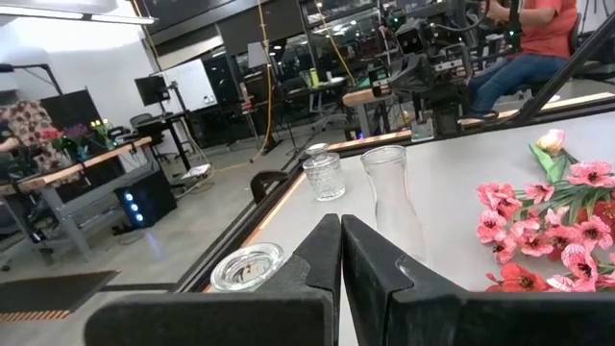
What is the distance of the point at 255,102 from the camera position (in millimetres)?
4586

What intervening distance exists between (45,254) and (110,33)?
290.3 cm

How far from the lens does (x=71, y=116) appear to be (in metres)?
3.254

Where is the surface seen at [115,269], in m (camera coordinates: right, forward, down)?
(-1.653, 2.617, 0.795)

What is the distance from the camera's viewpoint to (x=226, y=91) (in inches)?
181.38

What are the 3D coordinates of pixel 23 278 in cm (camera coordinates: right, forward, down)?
(-277.2, 297.8, 98.8)

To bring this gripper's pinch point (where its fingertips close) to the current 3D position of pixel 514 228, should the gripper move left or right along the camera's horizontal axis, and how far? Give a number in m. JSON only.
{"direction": "right", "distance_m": 0.202}

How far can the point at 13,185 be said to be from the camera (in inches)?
106.73

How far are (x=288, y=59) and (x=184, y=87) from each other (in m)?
1.576

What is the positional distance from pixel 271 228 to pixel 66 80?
4.236 m

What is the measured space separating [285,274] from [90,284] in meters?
3.137

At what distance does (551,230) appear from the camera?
0.300 metres

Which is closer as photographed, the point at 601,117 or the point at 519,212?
the point at 519,212

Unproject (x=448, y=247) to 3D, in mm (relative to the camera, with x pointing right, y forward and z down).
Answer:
(168, 377, 87)

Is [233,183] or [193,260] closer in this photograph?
[193,260]

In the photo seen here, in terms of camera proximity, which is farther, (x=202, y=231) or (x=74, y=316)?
(x=202, y=231)

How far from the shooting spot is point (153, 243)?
9.558 feet

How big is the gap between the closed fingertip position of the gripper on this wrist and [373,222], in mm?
386

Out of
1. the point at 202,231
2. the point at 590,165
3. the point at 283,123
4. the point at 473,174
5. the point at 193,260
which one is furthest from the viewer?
the point at 283,123

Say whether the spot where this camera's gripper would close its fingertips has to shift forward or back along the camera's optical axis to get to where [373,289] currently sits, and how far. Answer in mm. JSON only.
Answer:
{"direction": "back", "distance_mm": 42}

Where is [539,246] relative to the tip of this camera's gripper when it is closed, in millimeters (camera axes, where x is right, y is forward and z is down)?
(222, 203, 53)

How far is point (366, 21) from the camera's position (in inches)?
169.70

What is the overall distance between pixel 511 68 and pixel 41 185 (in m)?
3.821

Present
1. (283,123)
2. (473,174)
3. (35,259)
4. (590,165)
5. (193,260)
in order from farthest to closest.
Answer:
(283,123) → (35,259) → (193,260) → (473,174) → (590,165)

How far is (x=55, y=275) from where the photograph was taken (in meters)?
2.828

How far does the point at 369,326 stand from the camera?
2.83 inches

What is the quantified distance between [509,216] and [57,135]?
146.77 inches
